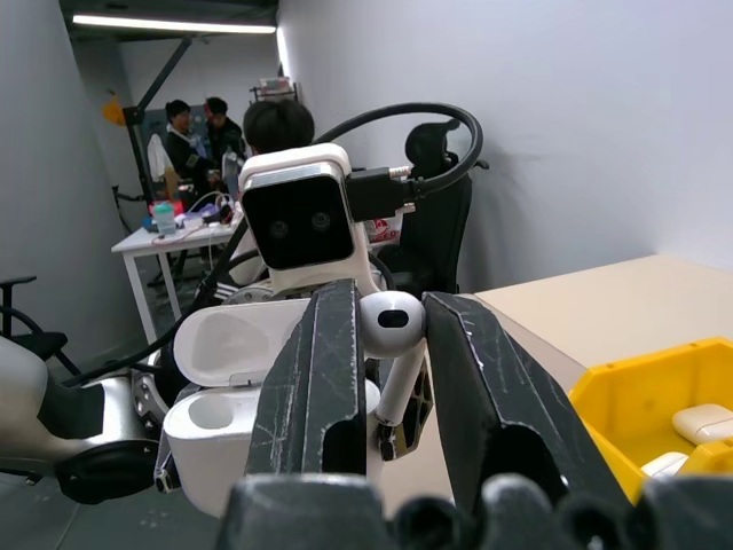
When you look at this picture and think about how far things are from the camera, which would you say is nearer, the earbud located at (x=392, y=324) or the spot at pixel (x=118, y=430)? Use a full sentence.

Between the earbud located at (x=392, y=324) and the spot at pixel (x=118, y=430), the one closer to the camera is the earbud located at (x=392, y=324).

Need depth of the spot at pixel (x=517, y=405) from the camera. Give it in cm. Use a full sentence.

The spot at pixel (x=517, y=405) is at a depth of 6.2 cm.

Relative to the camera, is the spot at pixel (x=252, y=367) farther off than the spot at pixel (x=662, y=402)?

no

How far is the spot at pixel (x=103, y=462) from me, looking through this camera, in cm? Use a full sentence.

The spot at pixel (x=103, y=462) is at a depth of 26.7 cm.

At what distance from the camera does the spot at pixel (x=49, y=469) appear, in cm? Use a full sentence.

Looking through the camera, the spot at pixel (x=49, y=469) is about 26.0 cm away.

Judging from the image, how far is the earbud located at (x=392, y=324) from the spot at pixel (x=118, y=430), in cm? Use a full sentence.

As the crow flies, the earbud located at (x=392, y=324) to the spot at pixel (x=118, y=430) is 25.1 cm.

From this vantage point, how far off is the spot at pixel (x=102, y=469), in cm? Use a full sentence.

The spot at pixel (x=102, y=469) sits 26.8 cm from the camera.

